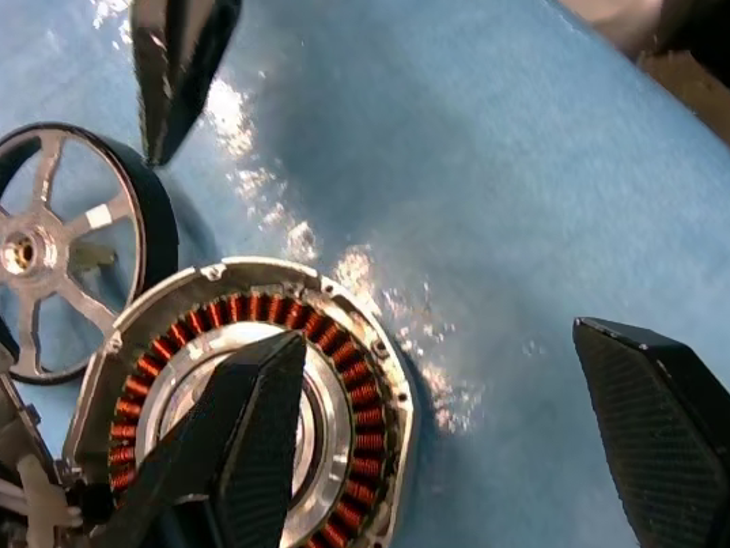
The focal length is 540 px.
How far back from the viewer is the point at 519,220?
0.556ft

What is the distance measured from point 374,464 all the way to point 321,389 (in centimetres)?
2.2

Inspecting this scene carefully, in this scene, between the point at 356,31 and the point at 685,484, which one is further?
the point at 356,31

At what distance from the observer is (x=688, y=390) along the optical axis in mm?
70

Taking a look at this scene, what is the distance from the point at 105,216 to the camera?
164 millimetres

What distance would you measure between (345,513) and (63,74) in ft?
0.675

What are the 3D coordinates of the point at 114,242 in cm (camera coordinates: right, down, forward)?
(-8.7, -1.1, 19.0)

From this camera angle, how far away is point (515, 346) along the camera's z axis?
160 mm

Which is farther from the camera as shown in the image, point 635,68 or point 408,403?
point 635,68

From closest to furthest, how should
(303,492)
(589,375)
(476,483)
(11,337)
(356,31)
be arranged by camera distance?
1. (589,375)
2. (303,492)
3. (476,483)
4. (11,337)
5. (356,31)

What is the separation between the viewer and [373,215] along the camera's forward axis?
7.08 inches

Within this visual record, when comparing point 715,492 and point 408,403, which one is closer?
point 715,492

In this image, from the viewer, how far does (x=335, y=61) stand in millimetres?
198

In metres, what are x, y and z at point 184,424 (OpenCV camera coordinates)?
(-0.024, 0.020, 0.073)

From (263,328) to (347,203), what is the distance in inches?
2.25

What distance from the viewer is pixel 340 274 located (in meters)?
0.176

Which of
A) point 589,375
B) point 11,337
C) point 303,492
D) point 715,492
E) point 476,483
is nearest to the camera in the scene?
point 715,492

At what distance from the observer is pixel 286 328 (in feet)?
0.477

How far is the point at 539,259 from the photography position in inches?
6.50

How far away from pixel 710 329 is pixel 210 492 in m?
0.144

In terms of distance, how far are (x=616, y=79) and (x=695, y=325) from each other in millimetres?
85

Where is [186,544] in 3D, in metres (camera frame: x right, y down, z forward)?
(-0.021, 0.032, 0.063)
